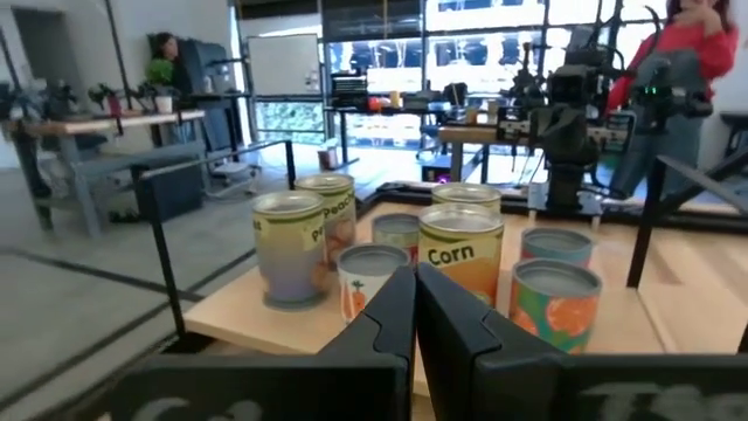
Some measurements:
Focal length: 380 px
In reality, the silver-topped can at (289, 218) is 60 mm wide.
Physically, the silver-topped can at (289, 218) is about 109 mm in length.
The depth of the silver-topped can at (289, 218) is 324 mm.
